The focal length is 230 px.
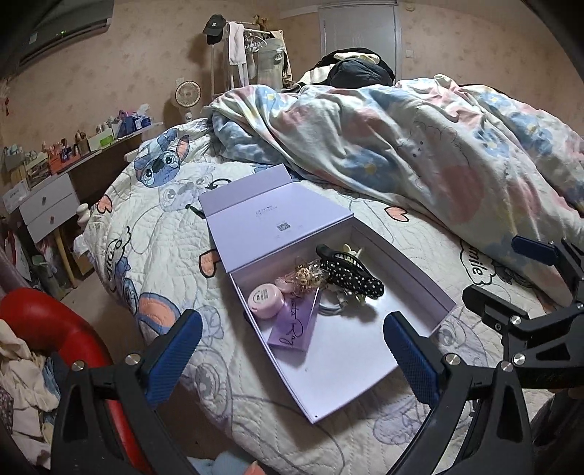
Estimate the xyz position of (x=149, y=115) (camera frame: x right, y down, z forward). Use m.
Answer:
(-1.144, -1.061, 1.303)

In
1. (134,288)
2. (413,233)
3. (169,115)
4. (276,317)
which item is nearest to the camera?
(276,317)

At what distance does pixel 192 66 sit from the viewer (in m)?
1.36

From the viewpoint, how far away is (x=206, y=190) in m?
0.54

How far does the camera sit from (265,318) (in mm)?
294

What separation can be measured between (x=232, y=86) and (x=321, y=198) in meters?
1.54

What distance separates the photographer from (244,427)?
19.0 cm

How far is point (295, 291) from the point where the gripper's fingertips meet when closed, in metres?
0.17

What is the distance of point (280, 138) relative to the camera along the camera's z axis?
0.62 meters

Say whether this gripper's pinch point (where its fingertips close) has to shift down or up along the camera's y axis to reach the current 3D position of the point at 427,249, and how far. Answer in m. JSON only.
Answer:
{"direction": "up", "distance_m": 0.031}

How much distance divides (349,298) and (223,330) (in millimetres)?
185

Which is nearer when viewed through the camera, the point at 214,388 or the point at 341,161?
the point at 214,388

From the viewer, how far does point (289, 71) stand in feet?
4.81

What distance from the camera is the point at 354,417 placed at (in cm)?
19.7

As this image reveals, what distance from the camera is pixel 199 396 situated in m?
0.22

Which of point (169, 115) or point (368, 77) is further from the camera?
point (169, 115)

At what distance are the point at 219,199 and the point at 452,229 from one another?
0.52 meters

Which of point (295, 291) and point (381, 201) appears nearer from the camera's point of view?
point (295, 291)

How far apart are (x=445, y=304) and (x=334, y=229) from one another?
208mm

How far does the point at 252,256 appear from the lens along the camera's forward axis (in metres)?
0.32

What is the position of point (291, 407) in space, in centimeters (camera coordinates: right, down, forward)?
(0.0, 18.3, 20.8)

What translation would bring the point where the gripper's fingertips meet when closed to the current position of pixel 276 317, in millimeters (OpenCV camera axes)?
(-19, 59, 159)

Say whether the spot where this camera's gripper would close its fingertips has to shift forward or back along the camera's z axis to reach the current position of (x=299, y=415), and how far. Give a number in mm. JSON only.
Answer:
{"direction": "forward", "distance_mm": 70}

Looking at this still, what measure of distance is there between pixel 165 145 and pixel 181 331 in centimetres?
75.3

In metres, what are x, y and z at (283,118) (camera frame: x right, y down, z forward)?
(-0.022, -0.390, 0.602)

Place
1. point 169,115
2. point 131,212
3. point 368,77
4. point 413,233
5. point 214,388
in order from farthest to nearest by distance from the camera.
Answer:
point 169,115 → point 368,77 → point 131,212 → point 413,233 → point 214,388

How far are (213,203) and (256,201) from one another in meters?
0.10
